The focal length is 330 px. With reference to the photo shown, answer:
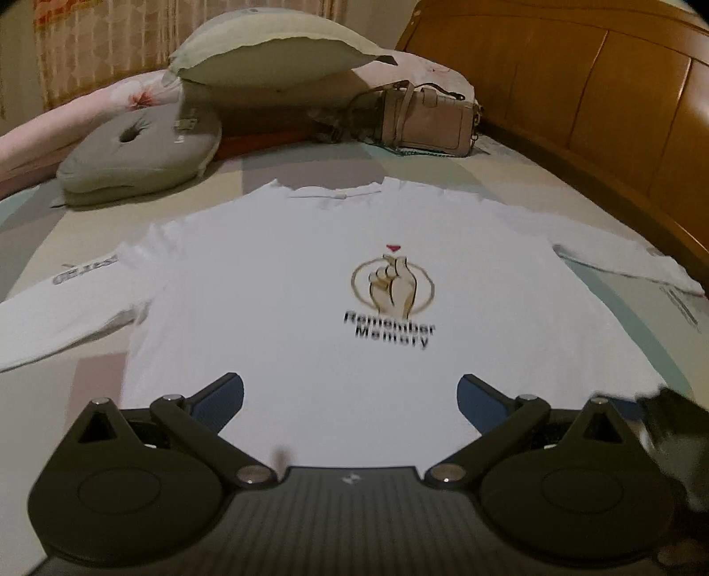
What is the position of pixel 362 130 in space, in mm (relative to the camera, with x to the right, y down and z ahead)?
(27, -390, 693)

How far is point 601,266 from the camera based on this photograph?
0.358 meters

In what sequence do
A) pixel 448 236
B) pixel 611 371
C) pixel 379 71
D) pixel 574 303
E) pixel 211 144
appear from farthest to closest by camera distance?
1. pixel 379 71
2. pixel 211 144
3. pixel 448 236
4. pixel 574 303
5. pixel 611 371

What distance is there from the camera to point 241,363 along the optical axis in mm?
230

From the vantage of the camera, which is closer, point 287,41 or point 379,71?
point 287,41

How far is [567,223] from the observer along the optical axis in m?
0.455

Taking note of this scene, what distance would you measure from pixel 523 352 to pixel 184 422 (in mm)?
262

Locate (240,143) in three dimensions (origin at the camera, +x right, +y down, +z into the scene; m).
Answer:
(-0.227, -0.318, 0.598)

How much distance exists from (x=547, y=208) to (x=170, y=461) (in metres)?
0.621

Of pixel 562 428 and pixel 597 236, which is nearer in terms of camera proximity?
pixel 562 428

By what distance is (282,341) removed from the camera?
24.9 centimetres

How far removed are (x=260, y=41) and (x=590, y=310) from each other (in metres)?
0.630

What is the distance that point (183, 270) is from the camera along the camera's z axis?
304 mm

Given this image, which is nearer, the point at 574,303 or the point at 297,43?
the point at 574,303

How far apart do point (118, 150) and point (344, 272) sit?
459 millimetres

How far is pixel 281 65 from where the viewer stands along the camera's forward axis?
0.505 m

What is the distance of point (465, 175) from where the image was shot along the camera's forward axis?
56.1 cm

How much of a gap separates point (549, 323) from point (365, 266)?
0.193 m

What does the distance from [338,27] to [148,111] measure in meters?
0.426

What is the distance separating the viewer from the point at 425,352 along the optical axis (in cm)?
25.0

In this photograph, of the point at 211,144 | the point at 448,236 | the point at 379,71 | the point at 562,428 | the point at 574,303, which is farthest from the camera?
the point at 379,71

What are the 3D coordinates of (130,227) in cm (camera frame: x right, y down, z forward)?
(-30.2, -9.8, 37.2)

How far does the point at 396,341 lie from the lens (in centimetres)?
25.6
